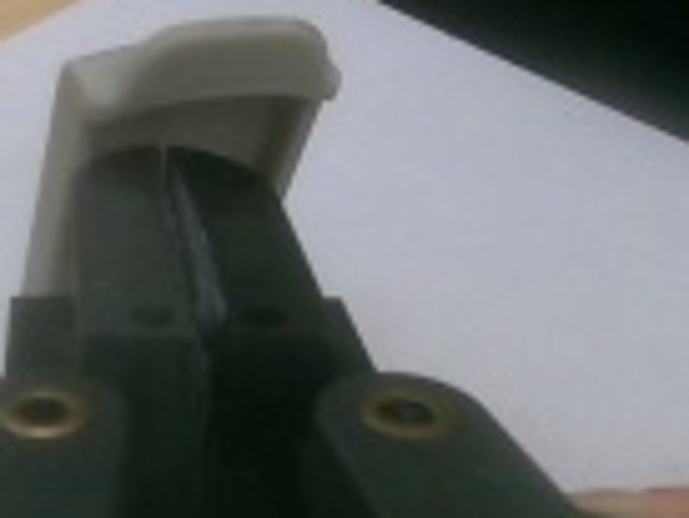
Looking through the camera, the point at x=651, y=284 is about 412 millimetres away.
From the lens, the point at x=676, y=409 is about 368 millimetres away.
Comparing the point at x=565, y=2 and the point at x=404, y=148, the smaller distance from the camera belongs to the point at x=404, y=148.
